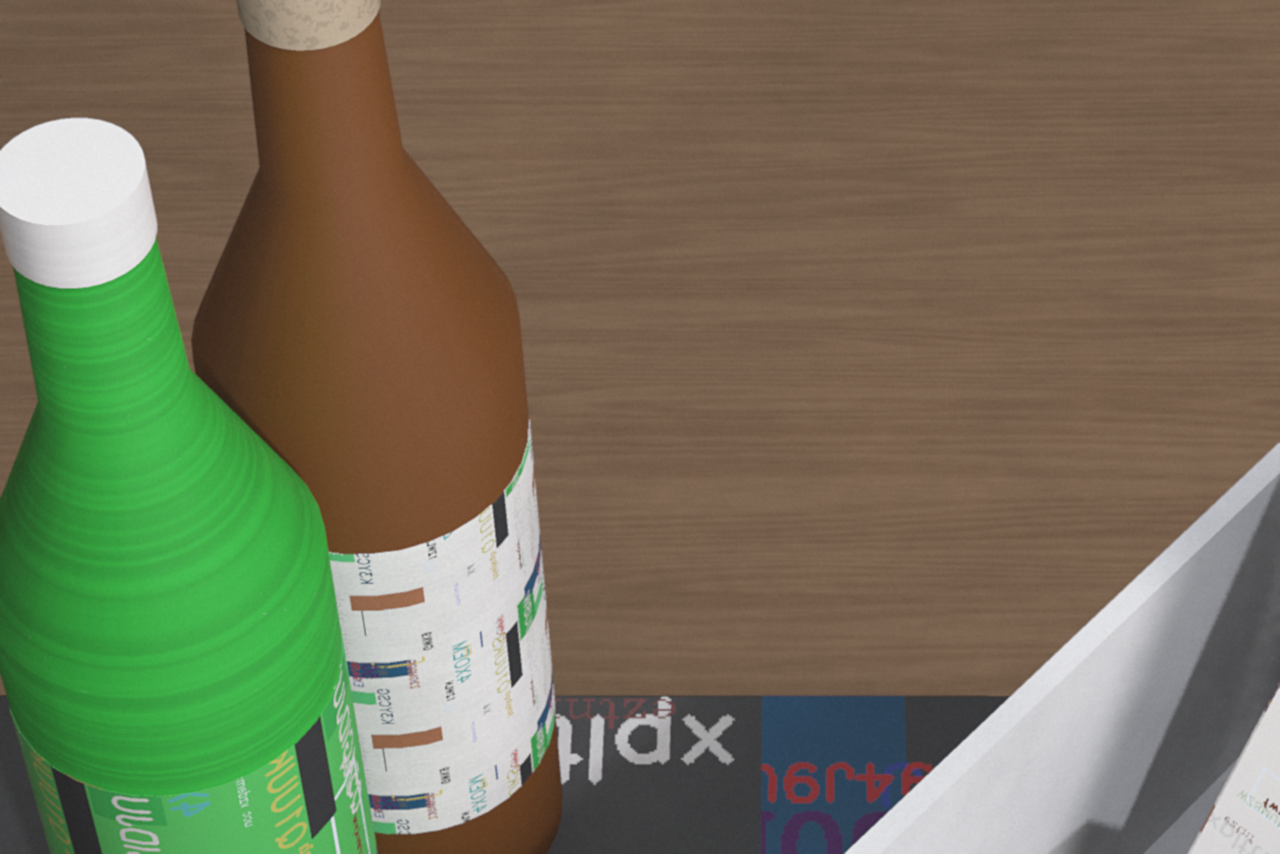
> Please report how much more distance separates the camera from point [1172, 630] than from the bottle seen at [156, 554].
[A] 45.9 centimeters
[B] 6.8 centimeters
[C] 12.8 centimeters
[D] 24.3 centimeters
C
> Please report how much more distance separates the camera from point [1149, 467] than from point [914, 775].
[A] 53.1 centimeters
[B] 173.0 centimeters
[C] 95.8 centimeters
C
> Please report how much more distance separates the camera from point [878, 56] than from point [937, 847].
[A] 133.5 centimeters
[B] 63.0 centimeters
A
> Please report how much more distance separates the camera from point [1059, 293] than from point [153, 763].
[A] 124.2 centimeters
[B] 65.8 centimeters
A
